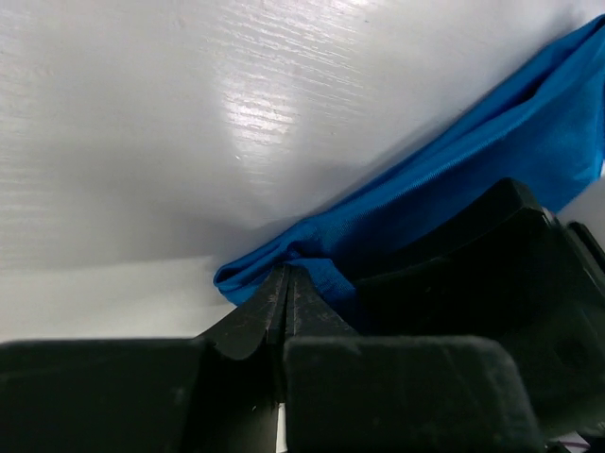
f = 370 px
The surface at (x=492, y=209) and the surface at (x=568, y=335) differ in depth, and the closer of them is the surface at (x=568, y=335).
The estimated depth of the surface at (x=440, y=58) from the camera is 12.9 centimetres.
Of the surface at (x=271, y=52) and the surface at (x=560, y=89), the more distant from the viewpoint is the surface at (x=560, y=89).
